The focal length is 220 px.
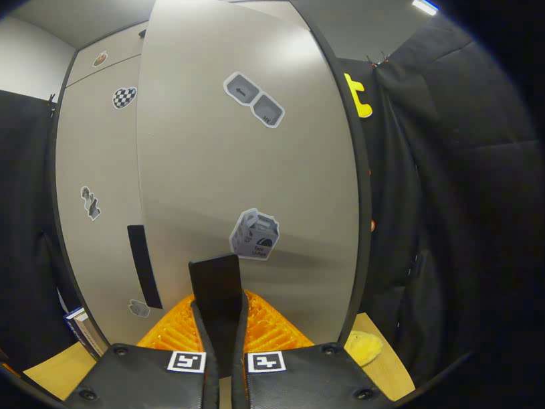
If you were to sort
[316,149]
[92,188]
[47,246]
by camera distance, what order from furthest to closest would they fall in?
[47,246] > [92,188] > [316,149]

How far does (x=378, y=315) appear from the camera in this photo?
0.786 metres

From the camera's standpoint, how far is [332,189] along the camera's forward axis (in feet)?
0.730

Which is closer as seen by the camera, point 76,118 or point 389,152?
point 76,118

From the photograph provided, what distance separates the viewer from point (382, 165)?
0.803m

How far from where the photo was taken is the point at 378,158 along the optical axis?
0.798 meters

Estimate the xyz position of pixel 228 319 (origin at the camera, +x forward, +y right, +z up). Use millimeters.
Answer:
(112, -23, -80)

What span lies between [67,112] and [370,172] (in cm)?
96.3

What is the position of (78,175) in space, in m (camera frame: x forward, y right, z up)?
(0.244, -0.315, 0.057)

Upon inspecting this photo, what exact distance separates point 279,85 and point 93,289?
476 millimetres

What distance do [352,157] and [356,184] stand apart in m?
0.035

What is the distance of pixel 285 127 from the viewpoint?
0.200 meters

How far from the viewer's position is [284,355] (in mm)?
62

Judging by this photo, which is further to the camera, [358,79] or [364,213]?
[358,79]

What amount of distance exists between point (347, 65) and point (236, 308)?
113.8 centimetres

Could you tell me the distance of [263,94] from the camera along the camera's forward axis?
18.9cm

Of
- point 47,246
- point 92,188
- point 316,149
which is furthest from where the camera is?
point 47,246

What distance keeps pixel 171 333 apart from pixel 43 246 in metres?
1.189

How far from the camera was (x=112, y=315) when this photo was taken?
272 millimetres

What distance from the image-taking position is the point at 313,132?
0.214 metres

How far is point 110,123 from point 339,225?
0.364 metres

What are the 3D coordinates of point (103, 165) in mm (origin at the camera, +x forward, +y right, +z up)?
(245, -249, 68)

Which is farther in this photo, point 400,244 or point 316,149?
point 400,244
